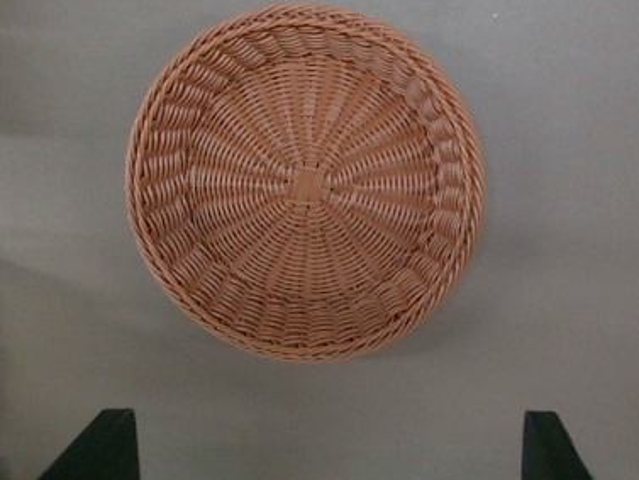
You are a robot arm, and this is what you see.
Quick check: fingertips to the basket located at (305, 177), along the approach axis, how far?
a. 16.6 in b. 34.3 in
a. 16.6 in
Please state the horizontal and vertical adjustment that aligns the gripper's axis with the basket.
a. left: 2.1 in, then up: 0.5 in b. right: 2.1 in, then up: 0.5 in
a. left: 2.1 in, then up: 0.5 in
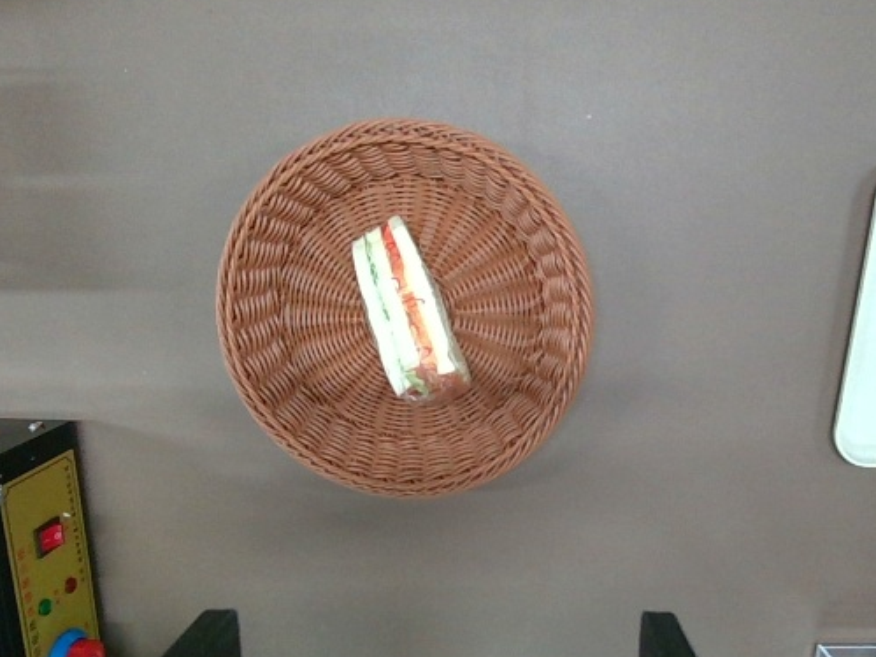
Quick check: fingertips to the basket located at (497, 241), along the approach axis, how far?
a. 2.9 in b. 5.2 in c. 16.4 in d. 9.2 in
c. 16.4 in
Please state the horizontal and vertical adjustment that aligns the gripper's axis with the basket.
a. right: 0.6 in, then up: 4.6 in b. right: 0.6 in, then down: 4.6 in
a. right: 0.6 in, then up: 4.6 in
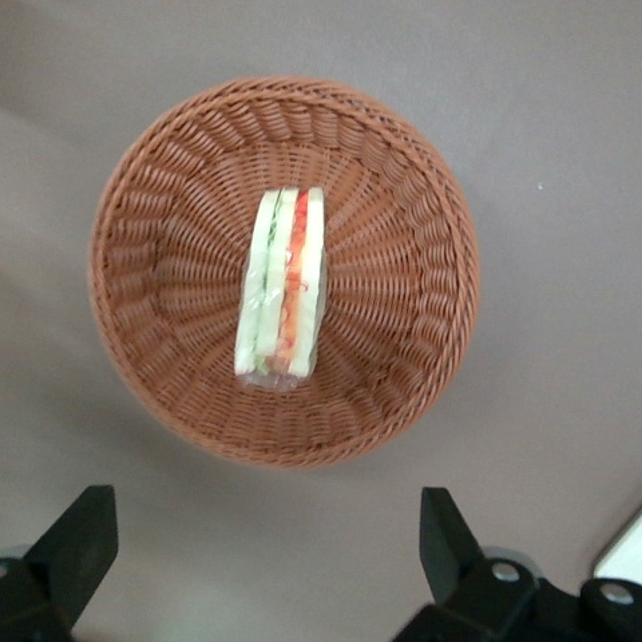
Quick check: fingertips to the basket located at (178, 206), along the approach axis, how far?
a. 36.1 in b. 20.0 in c. 11.1 in d. 6.2 in
c. 11.1 in
Please state the horizontal and vertical adjustment that aligns the gripper's axis with the basket.
a. right: 3.7 in, then down: 4.2 in b. left: 3.7 in, then up: 4.2 in c. left: 3.7 in, then down: 4.2 in d. right: 3.7 in, then up: 4.2 in
b. left: 3.7 in, then up: 4.2 in
